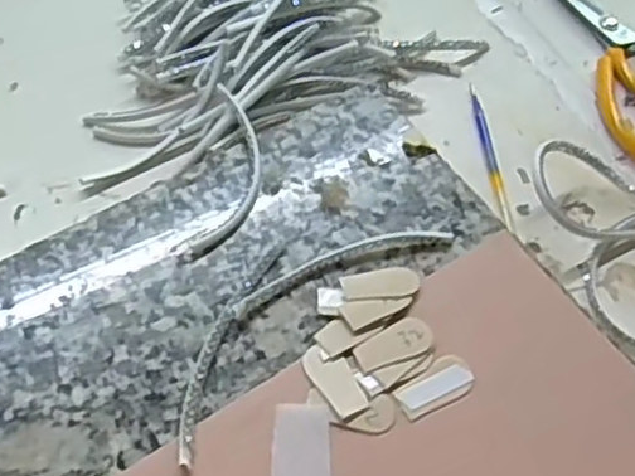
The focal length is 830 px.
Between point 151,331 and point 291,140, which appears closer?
point 151,331

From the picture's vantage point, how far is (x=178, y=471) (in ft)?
1.16

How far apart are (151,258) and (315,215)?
0.09 meters

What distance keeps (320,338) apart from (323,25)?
200 millimetres

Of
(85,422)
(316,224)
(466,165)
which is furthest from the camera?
(466,165)

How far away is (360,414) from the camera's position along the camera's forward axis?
14.71 inches

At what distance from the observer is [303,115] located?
0.46 m

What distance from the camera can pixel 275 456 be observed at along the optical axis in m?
0.36

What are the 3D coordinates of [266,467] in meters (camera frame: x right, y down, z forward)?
(-0.021, 0.096, 0.358)

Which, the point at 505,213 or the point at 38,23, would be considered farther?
the point at 38,23

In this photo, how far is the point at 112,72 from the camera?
0.50 metres

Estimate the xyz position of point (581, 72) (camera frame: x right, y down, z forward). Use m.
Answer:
(0.169, -0.106, 0.527)

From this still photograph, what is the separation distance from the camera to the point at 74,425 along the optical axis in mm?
364

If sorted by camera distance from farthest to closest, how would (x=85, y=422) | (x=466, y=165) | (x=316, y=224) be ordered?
(x=466, y=165)
(x=316, y=224)
(x=85, y=422)

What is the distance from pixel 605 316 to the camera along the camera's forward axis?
436 mm

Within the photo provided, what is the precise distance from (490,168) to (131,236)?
208 millimetres

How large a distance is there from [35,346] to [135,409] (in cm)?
5.5

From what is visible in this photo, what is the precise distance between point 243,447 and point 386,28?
0.29 m

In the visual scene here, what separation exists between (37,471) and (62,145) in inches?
7.53

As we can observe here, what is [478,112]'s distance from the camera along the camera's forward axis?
0.50 metres

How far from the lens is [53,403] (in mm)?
368

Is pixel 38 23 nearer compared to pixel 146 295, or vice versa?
pixel 146 295

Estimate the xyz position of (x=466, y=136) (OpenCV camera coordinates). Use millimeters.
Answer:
(89, -61, 493)
